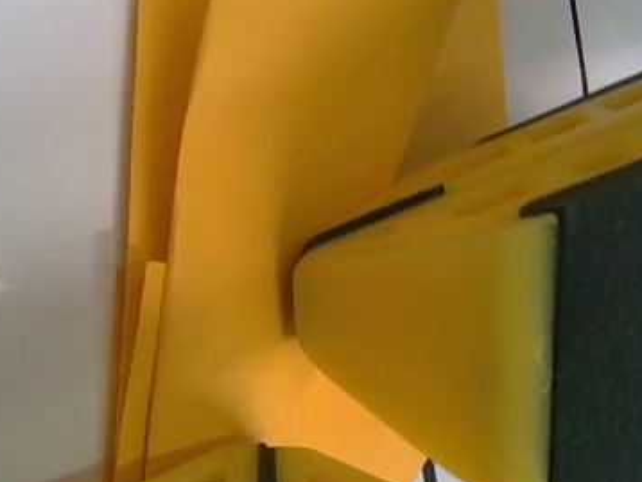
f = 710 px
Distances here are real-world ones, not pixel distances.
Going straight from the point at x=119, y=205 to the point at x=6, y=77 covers twenty millimetres.
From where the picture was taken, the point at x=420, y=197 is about ninety-six millimetres away.
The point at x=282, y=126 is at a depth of ninety-nine millimetres.
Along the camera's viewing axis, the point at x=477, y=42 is one hundred fifty-six millimetres out.
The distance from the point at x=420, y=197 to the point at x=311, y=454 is thirty-six millimetres.
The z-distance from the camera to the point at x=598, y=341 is seventy-three millimetres.
